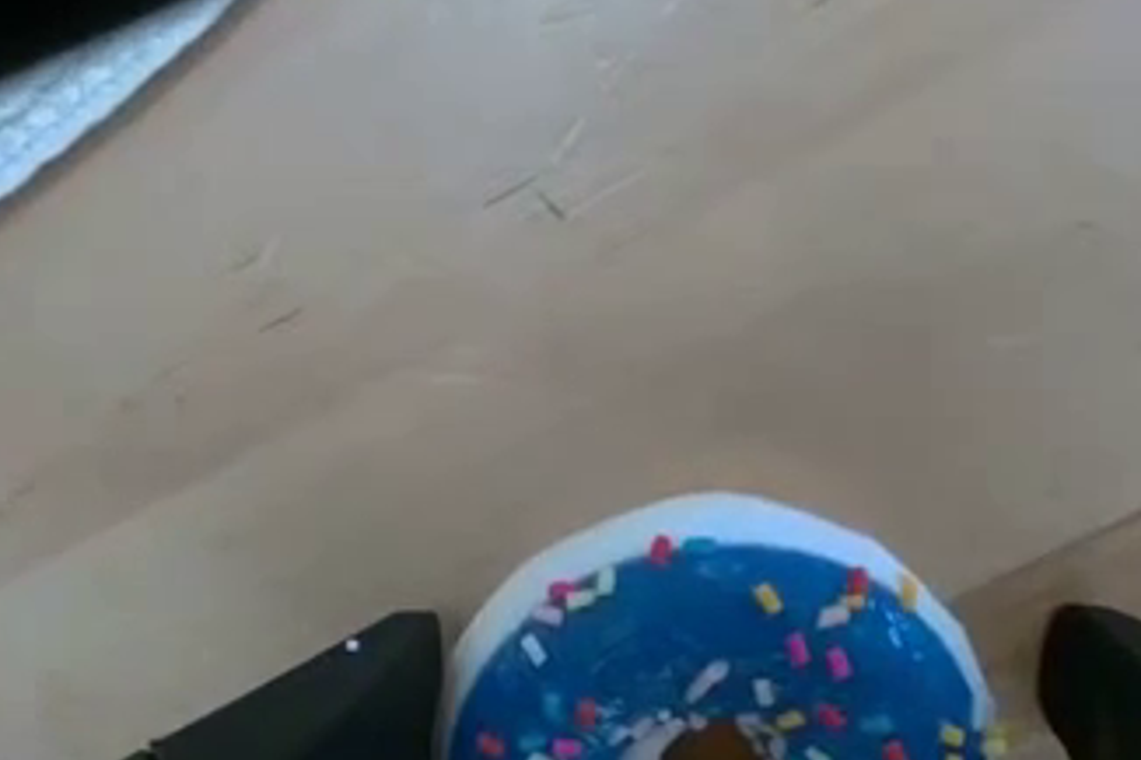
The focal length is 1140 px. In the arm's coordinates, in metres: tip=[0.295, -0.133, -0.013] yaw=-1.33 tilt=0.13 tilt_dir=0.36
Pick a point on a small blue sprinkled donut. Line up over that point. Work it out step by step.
Small blue sprinkled donut: pixel (715, 744)
Spot straight below the gripper: (764, 669)
Gap right in the picture ≈ -0.005 m
Gap up in the picture ≈ -0.003 m
Picture right, in the arm's axes = (cos(yaw), sin(yaw)) = (cos(-1.33), sin(-1.33)) = (0.238, -0.971)
Picture up, in the arm's axes = (-sin(yaw), cos(yaw)) = (0.971, 0.238)
Move = gap right × picture right + gap up × picture up = -0.005 × (0.238, -0.971) + (-0.003) × (0.971, 0.238) = (-0.004, 0.004) m
New position = tip + move = (0.295, -0.133) + (-0.004, 0.004) = (0.291, -0.129) m
Length of the move = √((-0.004)² + 0.004²) = 0.006 m
Already lined up (within 0.02 m)? 0.006 < 0.02, so yes
